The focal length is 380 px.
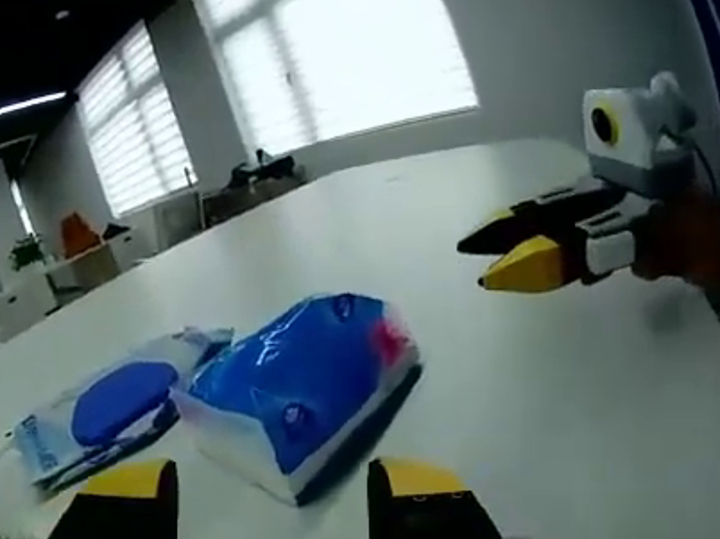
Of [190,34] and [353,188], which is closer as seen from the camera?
[353,188]

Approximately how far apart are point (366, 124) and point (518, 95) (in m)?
1.15

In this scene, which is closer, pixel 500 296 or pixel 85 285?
pixel 500 296

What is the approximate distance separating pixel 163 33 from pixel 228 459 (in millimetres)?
4310

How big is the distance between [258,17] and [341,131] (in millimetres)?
1283

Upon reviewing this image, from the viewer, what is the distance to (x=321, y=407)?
18.1 cm

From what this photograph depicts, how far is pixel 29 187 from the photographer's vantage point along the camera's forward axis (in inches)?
177.82

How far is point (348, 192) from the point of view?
1.12 meters

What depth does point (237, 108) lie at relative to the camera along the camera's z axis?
122.05 inches

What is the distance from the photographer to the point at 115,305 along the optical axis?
0.64 metres

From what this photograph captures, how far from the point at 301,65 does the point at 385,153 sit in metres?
0.99

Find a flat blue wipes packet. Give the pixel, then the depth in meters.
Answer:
[101, 414], 0.243 meters

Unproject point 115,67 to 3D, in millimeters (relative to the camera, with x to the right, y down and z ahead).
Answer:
(-2851, -2594, 3466)

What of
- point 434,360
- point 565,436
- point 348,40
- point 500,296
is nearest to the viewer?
point 565,436

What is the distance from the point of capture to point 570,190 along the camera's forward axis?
247 millimetres

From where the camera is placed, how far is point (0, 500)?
0.16 m

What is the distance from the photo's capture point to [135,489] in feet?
0.22

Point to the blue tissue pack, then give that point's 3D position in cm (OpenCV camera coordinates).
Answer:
(298, 396), at (-2.9, 6.3, 17.7)

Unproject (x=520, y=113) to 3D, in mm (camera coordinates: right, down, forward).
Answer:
(1079, -992, 2157)
